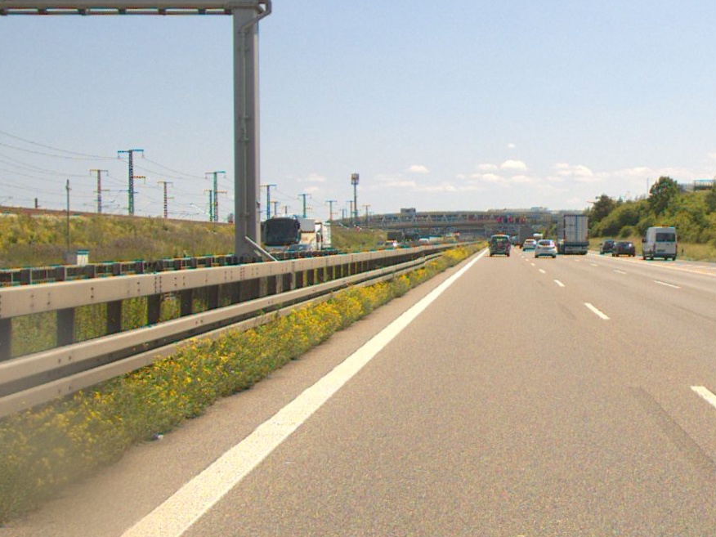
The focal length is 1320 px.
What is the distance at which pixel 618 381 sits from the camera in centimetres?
1368

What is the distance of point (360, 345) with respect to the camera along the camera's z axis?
18.1m

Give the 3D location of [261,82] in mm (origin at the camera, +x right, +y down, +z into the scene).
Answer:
(-1798, -3360, 25320)

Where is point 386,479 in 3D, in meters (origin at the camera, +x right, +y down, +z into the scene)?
(0.18, 1.25, 8.25)

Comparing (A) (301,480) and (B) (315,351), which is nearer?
(A) (301,480)

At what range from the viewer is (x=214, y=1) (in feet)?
81.8

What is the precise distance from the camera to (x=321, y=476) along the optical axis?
333 inches

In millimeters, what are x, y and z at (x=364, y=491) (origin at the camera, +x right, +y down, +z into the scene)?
(44, 1279, 8027)

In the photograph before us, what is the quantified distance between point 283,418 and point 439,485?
10.0 feet

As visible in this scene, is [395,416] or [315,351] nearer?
[395,416]

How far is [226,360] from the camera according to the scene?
1282cm

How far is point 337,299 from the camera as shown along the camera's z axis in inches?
879

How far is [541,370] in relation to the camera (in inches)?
589

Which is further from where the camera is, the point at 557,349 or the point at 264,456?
the point at 557,349

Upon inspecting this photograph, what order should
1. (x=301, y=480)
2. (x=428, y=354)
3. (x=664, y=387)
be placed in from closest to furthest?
(x=301, y=480) < (x=664, y=387) < (x=428, y=354)

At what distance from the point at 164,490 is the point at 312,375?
6530 millimetres

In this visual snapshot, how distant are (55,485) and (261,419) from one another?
3.23 meters

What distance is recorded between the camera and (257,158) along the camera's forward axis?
25.0 m

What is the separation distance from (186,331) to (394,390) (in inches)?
80.9

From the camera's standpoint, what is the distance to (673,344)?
59.9 feet

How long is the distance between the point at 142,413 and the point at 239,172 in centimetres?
1514

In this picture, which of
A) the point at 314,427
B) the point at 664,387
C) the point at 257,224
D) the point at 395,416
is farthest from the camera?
the point at 257,224

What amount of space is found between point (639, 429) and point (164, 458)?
365 cm
